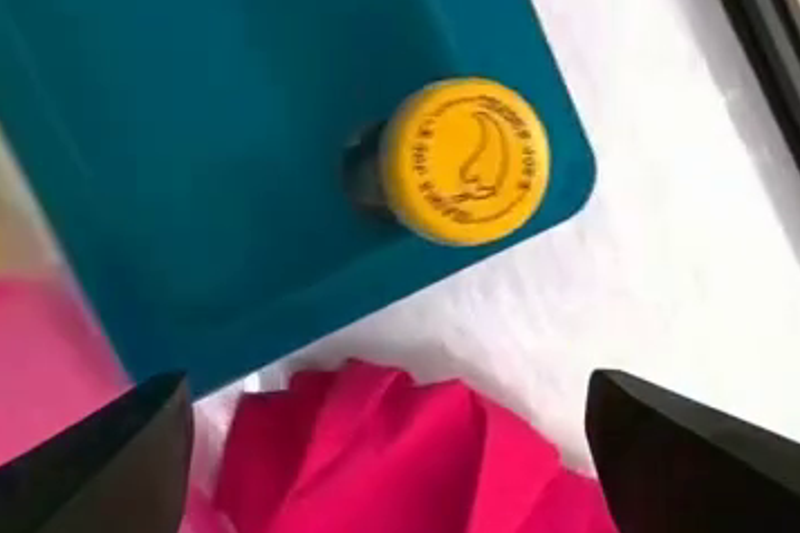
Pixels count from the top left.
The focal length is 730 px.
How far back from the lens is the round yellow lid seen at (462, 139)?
Around 21.3 cm.

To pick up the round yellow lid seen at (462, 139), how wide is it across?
Around 4.9 cm.

